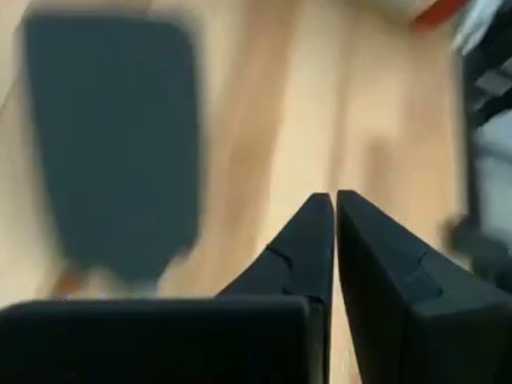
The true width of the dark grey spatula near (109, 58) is 66 mm.
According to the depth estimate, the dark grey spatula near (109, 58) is 198 mm from the camera.
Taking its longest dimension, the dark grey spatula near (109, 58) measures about 116 mm.
